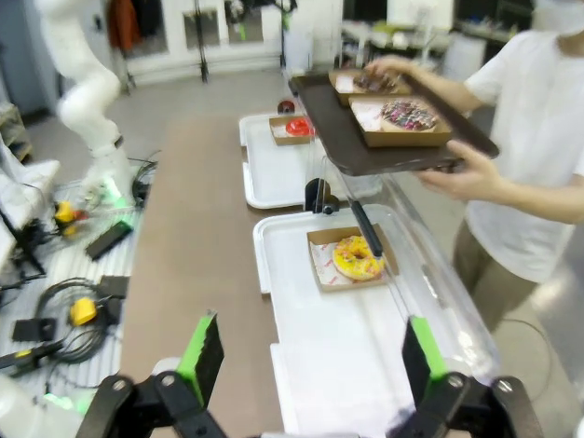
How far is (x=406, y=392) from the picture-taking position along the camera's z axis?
430 millimetres

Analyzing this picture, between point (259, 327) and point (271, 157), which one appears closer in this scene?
point (259, 327)

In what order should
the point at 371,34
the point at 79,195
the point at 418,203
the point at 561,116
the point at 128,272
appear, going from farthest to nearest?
the point at 371,34, the point at 418,203, the point at 79,195, the point at 128,272, the point at 561,116

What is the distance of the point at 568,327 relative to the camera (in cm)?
136.3

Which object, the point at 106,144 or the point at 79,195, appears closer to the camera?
the point at 106,144

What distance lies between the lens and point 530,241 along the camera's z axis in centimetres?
59.4

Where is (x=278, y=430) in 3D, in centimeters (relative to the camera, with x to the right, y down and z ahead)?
(-1.8, 28.9, 40.2)

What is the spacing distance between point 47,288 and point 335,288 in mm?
775

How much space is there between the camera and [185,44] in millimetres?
3721

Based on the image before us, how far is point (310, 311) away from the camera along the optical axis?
54.2 centimetres

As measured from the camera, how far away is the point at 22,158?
283.2 cm

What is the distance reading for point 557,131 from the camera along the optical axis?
1.453 ft

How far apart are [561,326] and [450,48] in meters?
2.62

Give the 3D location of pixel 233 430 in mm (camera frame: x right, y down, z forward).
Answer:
(-82, 292, 402)

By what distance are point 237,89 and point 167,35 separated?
129.7 cm

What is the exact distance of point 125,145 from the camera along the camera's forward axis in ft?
8.85

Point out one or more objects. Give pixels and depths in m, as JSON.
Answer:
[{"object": "yellow donut", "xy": [358, 258], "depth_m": 0.594}]

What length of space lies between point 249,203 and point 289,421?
45.5cm
